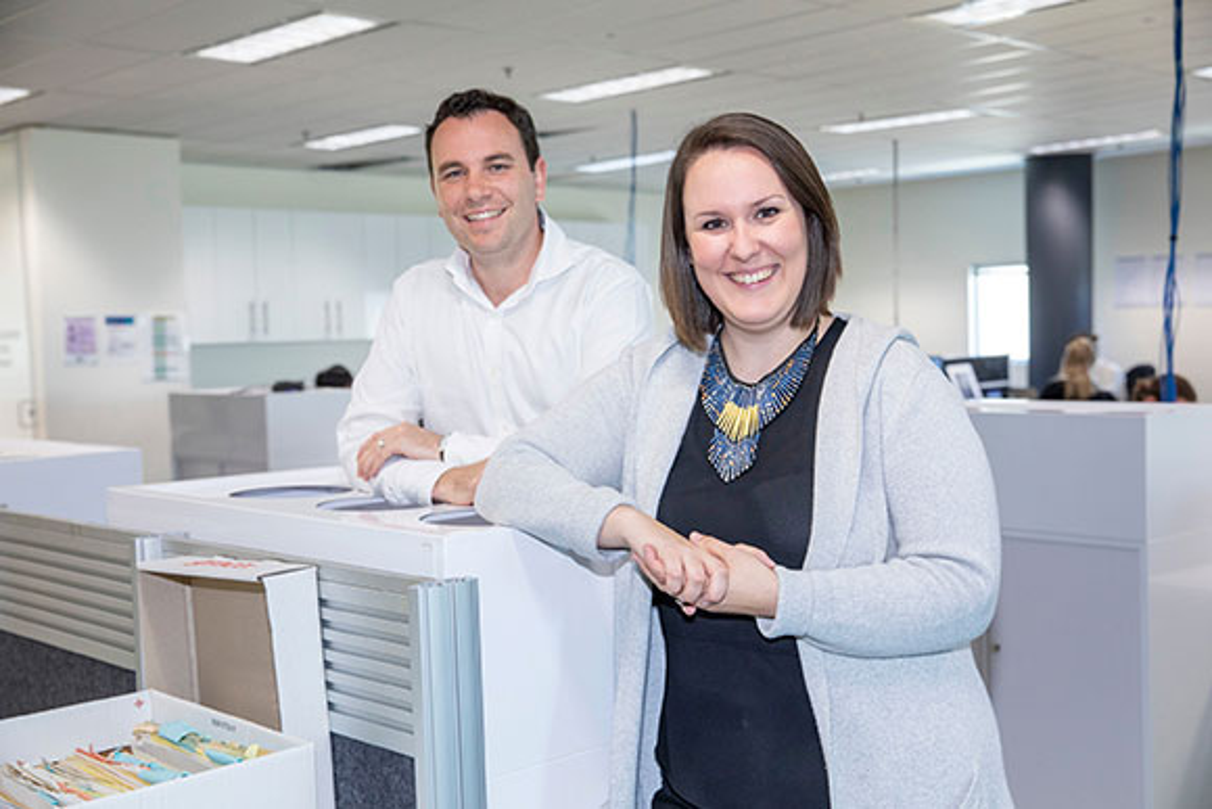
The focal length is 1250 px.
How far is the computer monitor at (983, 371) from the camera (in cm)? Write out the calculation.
Endpoints: (941, 368), (1010, 368)
Physical size ≈ 39.8 cm
Size in pixels = 1010 - 941 = 69 px
Distance = focal length · physical size / size in pixels = 1250 · 39.8 / 69 = 721.0 cm
